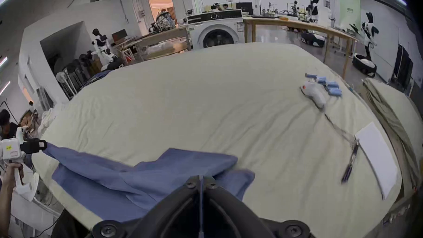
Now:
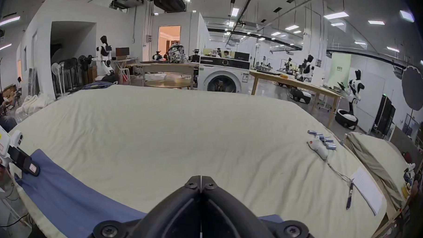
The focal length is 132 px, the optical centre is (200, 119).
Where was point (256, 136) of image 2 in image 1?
[234, 86]
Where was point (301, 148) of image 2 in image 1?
[290, 95]
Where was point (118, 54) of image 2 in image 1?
[116, 39]
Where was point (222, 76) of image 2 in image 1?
[217, 30]
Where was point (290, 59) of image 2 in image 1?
[296, 2]
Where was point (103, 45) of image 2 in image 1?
[97, 37]
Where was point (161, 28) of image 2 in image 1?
[151, 0]
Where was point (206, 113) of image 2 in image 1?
[188, 72]
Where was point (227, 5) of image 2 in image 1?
out of view
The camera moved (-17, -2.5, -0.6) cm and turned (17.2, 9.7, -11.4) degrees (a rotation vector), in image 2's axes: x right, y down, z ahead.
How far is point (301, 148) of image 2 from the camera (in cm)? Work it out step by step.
Same point in image 1: (290, 95)
Lens distortion: too large to triangulate
Depth by eye: about 41.5 cm
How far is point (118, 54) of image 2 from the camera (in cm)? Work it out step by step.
Same point in image 1: (116, 39)
Lens distortion: too large to triangulate
Depth by eye: about 424.2 cm
